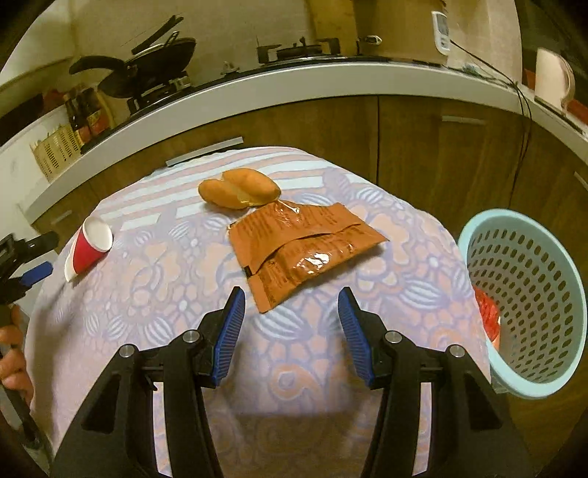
(1) How far from the camera would you say the white counter seen at (294, 85) is?
Solution: 10.5 inches, roughly.
(2) How far away does the point at (325, 415) sit from the point where this was shot?
Solution: Estimated at 3.7 inches.
(3) How much distance separates the camera from the bread roll seen at (239, 189)?
Solution: Approximately 8.0 inches.
(4) How far off is the point at (174, 142) from whoever took this picture?
Solution: Roughly 12.3 inches.
(5) Compared with the point at (456, 371), is the flat orange wrapper seen at (304, 250) farther from the camera? True or false?
Solution: true
(6) Does the point at (360, 244) appear deeper in the image than the point at (360, 182)? True or false?
Solution: false
